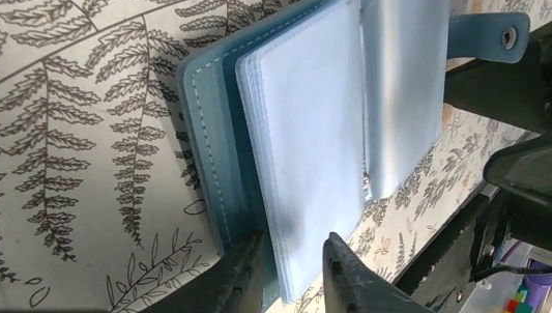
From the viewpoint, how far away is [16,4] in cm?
8.4

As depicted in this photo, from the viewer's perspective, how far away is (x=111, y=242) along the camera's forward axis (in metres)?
0.112

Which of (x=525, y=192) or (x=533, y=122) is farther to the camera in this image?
(x=533, y=122)

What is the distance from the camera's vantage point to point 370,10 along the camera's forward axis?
15.6 cm

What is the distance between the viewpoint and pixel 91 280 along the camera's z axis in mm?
110

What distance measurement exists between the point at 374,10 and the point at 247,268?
0.102m

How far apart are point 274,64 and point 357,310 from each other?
0.066m

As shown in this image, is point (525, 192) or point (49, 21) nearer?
point (49, 21)

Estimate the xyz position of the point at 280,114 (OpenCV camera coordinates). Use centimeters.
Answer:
(0.1, -1.1, 12.4)

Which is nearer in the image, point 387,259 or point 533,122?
point 533,122

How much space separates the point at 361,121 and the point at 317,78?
42 millimetres

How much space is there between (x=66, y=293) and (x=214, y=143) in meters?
0.051

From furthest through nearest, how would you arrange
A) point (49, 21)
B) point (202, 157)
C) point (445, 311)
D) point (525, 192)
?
point (445, 311) > point (525, 192) > point (202, 157) > point (49, 21)

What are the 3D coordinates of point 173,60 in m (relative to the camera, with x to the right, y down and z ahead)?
(-0.025, -0.023, 0.112)

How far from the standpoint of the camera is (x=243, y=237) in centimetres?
13.2

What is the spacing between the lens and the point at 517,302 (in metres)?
0.788

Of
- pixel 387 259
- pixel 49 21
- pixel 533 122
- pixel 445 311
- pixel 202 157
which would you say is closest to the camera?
pixel 49 21

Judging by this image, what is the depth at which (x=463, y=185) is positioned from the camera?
1.105ft

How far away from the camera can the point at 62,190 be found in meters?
0.099

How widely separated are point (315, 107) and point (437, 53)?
3.63 inches

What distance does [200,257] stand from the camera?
13.7 cm

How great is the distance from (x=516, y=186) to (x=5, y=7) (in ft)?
0.550

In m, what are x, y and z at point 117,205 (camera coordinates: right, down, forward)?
(-0.039, 0.012, 0.110)
